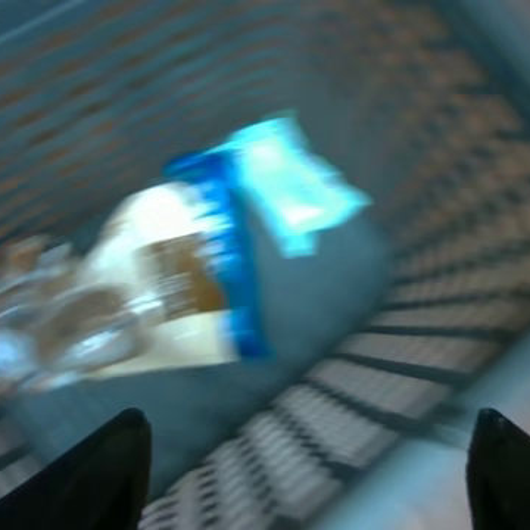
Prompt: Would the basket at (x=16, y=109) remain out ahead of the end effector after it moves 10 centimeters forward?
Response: Yes

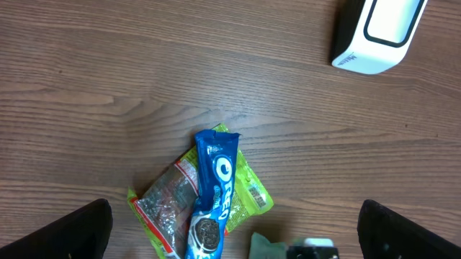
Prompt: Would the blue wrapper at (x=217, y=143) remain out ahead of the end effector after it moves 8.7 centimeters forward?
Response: Yes

